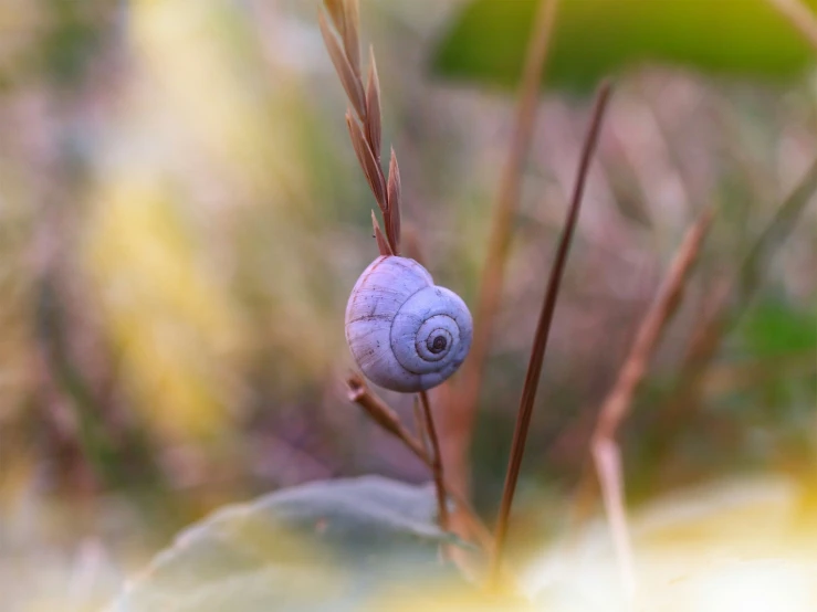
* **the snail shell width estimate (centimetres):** 1.4
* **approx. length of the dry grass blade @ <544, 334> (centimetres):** 5.1
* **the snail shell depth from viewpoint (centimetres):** 9.0
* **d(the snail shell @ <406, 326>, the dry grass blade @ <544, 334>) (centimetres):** 1.4
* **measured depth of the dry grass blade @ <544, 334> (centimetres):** 8.9
